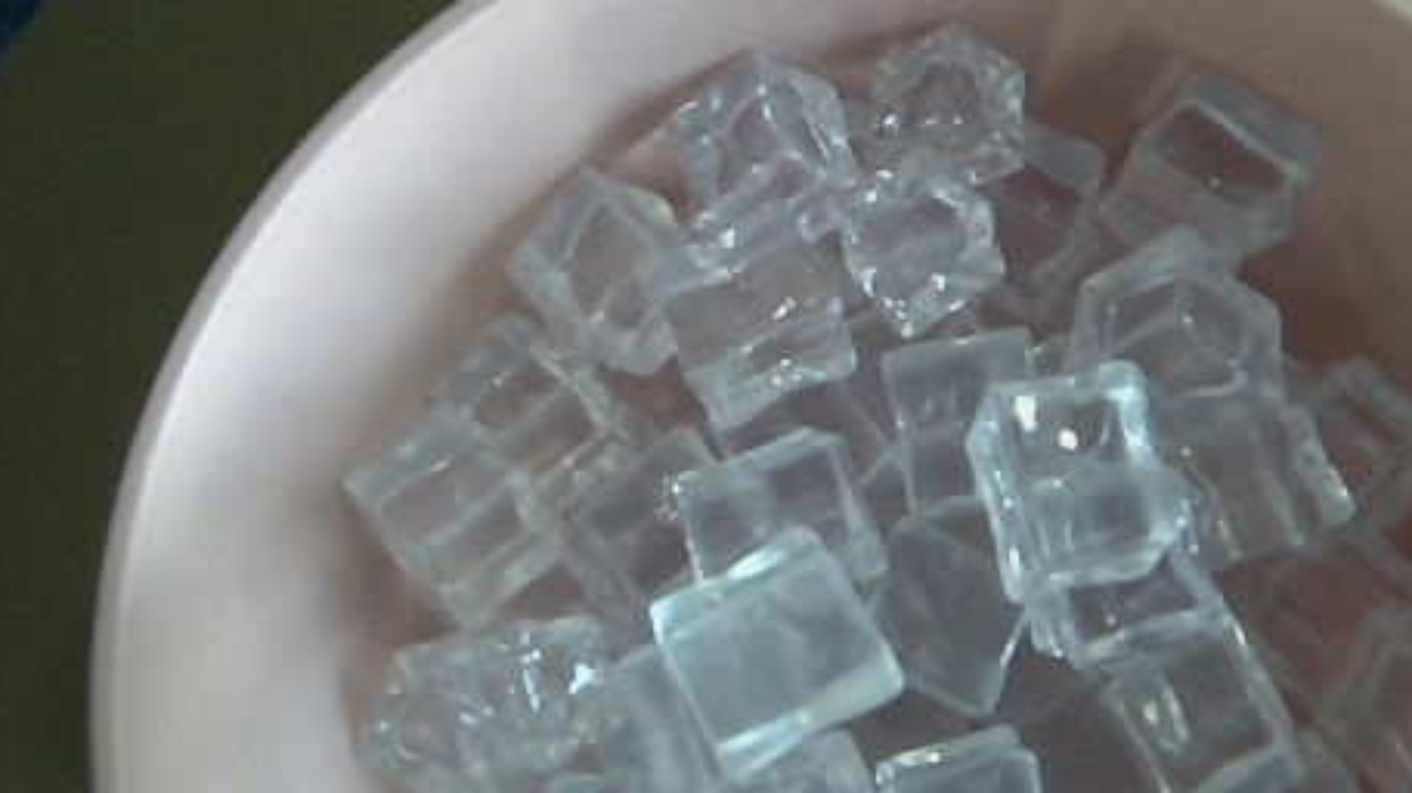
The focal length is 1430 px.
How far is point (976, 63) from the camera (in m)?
0.220
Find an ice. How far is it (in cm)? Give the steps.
Position in the image: (772, 645)
Opposite edges: (687, 695), (861, 601)
Span in the image = sqrt((861 - 687)**2 + (695 - 601)**2) = 198 px
True span ~ 2.5 cm
Depth = focal length * true span / span in the image = 1430 * 2.5 / 198 = 18.1 cm
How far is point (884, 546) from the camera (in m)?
0.207
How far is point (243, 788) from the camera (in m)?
0.189
